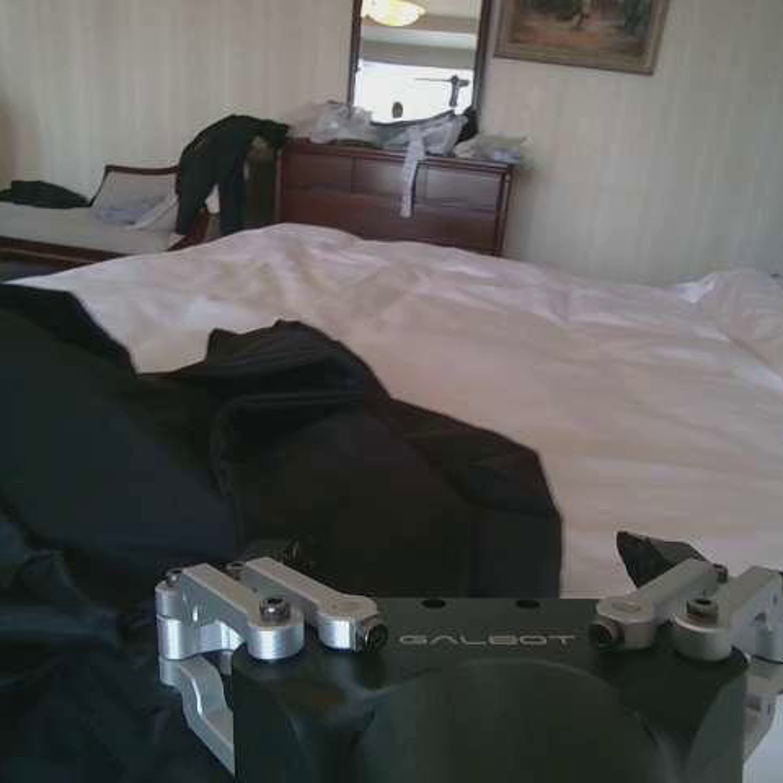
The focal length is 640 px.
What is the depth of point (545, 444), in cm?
53.7
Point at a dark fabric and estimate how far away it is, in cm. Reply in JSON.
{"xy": [35, 194], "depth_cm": 359.9}
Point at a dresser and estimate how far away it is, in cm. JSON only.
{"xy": [335, 186], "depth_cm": 310.3}
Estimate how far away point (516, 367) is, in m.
0.717
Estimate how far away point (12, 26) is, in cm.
354.1
